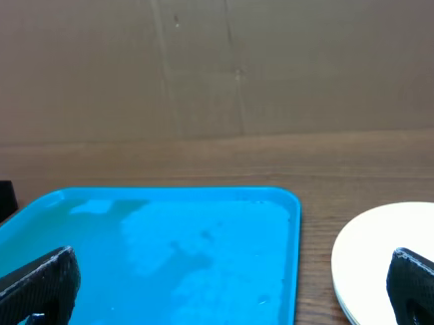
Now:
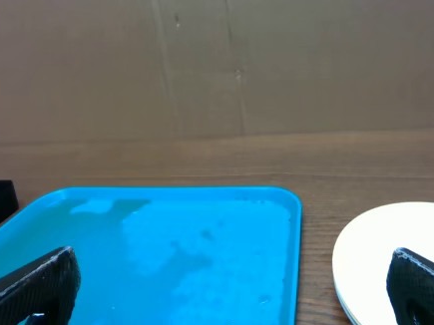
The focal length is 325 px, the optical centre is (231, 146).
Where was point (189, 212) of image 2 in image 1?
[188, 213]
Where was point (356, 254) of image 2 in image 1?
[355, 254]
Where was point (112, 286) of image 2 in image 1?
[111, 287]
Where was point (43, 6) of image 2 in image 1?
[42, 6]
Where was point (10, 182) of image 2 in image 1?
[9, 183]
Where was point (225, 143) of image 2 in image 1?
[225, 143]
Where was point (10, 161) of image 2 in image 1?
[9, 161]
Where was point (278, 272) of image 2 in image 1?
[277, 272]
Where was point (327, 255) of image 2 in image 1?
[326, 255]
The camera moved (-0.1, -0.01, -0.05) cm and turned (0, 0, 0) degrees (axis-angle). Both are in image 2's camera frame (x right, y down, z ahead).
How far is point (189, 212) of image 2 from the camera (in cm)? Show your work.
In image 1: (188, 213)
Lens distortion: small
Without the rotation = (188, 213) rotated by (0, 0, 0) degrees = (188, 213)
Parallax in x = 188 − 189 = -1 px, too small to triangulate
Depth ≈ 43.9 cm
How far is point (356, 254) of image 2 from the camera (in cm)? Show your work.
In image 1: (355, 254)
Lens distortion: small
Without the rotation = (355, 254) rotated by (0, 0, 0) degrees = (355, 254)
Parallax in x = 355 − 356 = -1 px, too small to triangulate
Depth ≈ 30.8 cm
